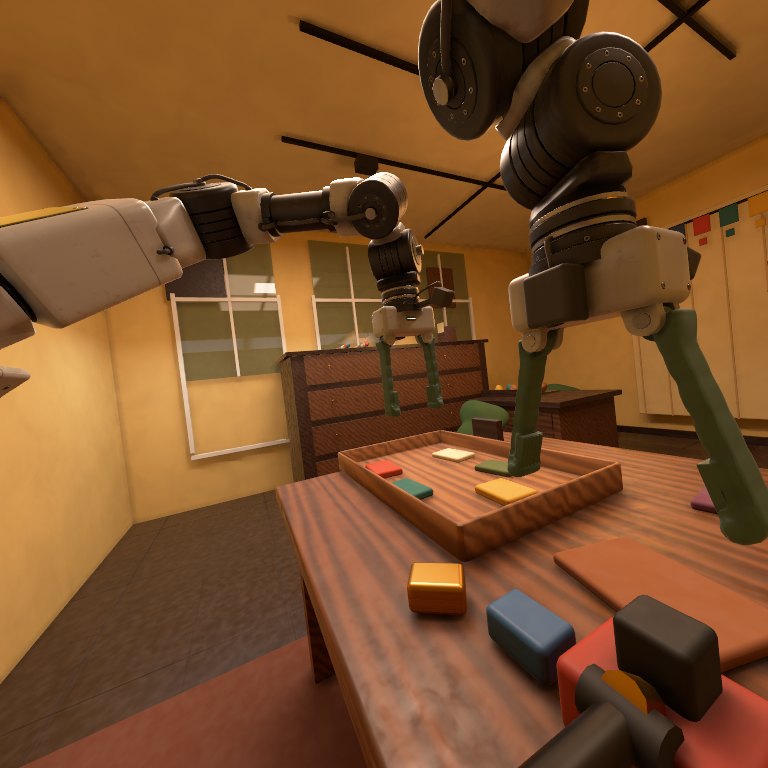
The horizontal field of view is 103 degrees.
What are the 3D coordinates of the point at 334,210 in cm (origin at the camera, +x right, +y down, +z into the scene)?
(-7.3, -25.5, 44.7)

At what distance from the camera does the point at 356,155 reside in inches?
102.28

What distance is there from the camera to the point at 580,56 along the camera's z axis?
17.9 centimetres

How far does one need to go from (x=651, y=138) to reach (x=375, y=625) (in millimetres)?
4393

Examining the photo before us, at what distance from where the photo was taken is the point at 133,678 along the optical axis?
129.8 cm

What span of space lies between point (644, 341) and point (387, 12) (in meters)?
4.214

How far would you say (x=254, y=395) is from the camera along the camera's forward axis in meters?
3.502

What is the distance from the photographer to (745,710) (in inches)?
10.05

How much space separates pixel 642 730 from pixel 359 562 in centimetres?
50.8

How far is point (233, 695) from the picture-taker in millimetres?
1160

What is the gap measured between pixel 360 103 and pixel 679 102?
260.5 cm

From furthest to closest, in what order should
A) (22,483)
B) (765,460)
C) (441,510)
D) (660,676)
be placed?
(765,460), (22,483), (441,510), (660,676)

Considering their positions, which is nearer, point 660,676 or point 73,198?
point 660,676

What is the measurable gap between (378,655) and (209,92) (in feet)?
9.655

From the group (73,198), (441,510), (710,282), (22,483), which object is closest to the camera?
(441,510)

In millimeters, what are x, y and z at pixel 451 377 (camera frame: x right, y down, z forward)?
(802, -77, 3618)

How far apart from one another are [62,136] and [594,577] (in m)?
3.716

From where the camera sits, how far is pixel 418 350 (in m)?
3.434

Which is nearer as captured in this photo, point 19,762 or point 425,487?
point 425,487

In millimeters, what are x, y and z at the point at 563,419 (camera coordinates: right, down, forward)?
(1596, 316, 2707)

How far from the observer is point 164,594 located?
1.844 metres

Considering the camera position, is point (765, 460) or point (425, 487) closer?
point (425, 487)

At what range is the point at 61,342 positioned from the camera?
215.2 cm
